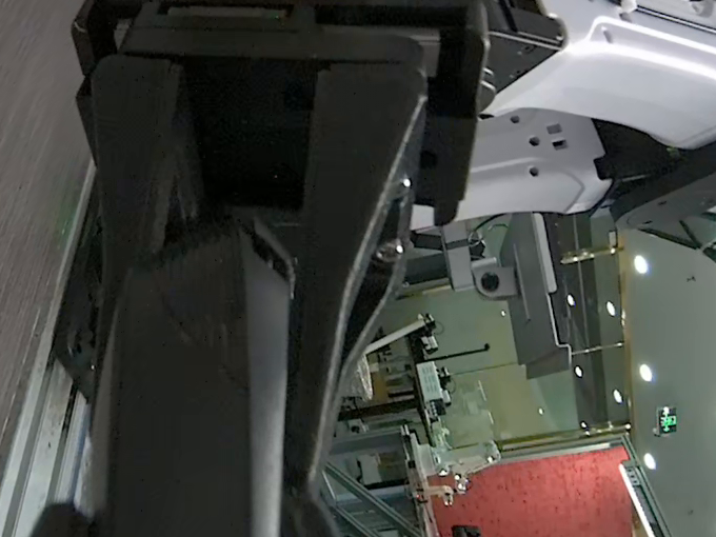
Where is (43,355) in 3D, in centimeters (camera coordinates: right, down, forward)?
(-19.1, 5.1, 41.2)

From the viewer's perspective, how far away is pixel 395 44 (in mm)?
153

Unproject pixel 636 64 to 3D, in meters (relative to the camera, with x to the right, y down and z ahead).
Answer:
(0.126, -0.094, 0.371)

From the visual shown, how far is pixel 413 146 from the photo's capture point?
0.504 ft

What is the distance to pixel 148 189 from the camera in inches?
5.32

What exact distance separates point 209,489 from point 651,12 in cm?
34.8

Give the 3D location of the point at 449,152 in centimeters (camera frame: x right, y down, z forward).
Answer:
(2.1, -2.9, 18.9)

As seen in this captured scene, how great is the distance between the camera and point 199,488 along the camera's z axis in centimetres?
8.5

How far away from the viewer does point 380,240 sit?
0.171 m

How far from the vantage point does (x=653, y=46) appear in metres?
0.370

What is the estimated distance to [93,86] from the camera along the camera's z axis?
0.464 ft

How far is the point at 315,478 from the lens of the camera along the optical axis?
123mm

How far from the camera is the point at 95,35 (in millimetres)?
160

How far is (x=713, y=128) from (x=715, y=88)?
0.142ft
